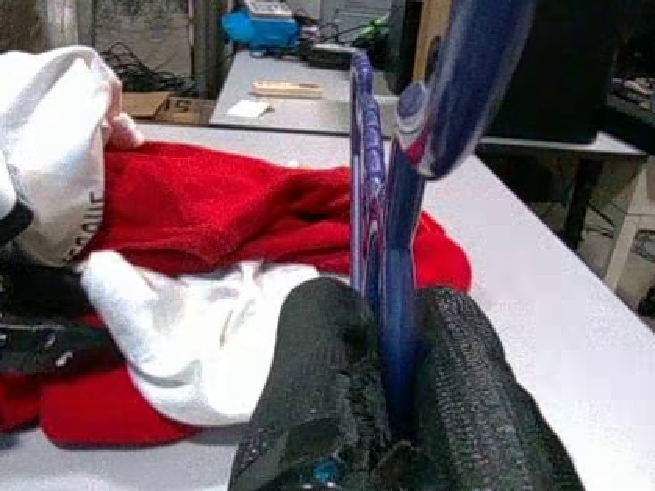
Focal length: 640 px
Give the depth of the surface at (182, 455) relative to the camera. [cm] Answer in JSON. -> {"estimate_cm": 31.8}
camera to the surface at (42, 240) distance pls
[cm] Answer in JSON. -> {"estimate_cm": 32.3}
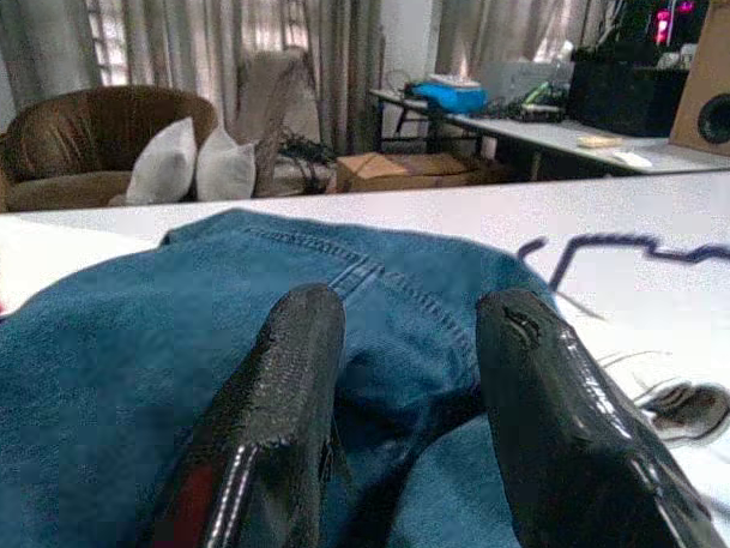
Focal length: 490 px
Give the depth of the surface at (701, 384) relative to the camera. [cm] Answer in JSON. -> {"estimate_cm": 20.4}
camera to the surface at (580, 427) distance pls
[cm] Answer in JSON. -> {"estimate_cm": 6.0}
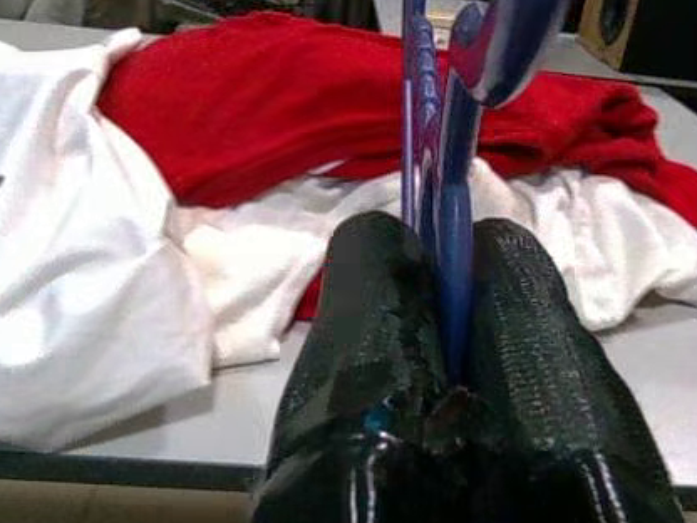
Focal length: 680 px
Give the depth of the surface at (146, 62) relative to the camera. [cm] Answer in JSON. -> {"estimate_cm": 40.1}
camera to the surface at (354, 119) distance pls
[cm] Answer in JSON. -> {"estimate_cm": 37.0}
